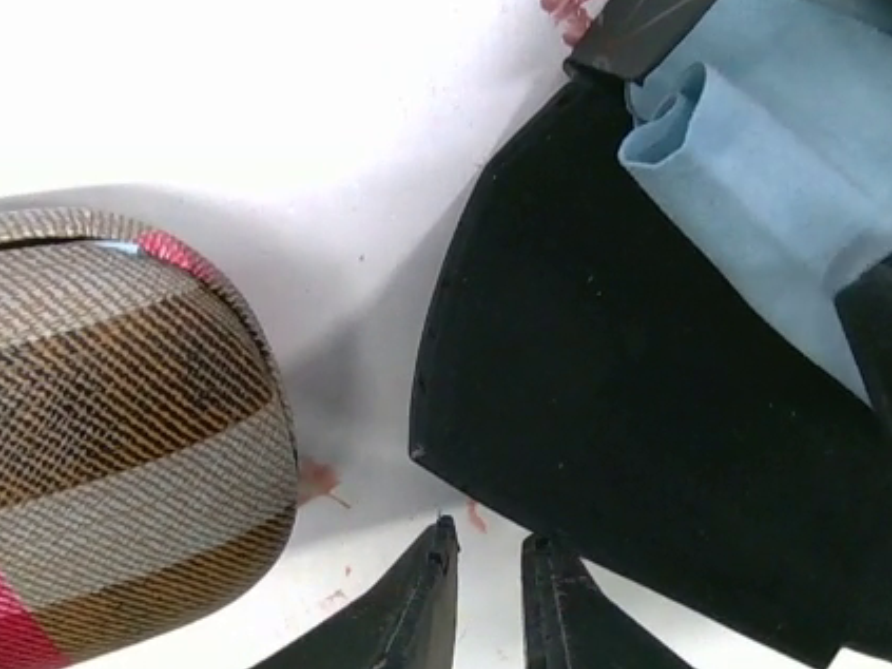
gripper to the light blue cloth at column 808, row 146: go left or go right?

right

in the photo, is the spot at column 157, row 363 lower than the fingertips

no

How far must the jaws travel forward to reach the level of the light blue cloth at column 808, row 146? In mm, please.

roughly 32 mm

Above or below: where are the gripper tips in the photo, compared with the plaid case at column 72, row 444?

below

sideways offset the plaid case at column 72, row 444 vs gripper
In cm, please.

left 4.7 cm

